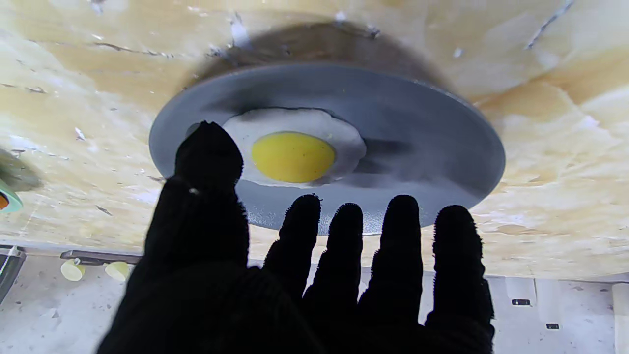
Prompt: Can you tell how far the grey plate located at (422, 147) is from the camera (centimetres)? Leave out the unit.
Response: 12.4

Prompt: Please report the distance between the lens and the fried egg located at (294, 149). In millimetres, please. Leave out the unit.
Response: 134

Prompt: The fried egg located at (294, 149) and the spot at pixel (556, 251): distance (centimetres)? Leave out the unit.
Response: 36.8

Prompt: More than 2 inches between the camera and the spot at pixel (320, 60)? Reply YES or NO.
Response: YES

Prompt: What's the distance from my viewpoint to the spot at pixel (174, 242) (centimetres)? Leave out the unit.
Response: 6.6

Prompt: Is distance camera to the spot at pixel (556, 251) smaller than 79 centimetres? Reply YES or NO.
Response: YES

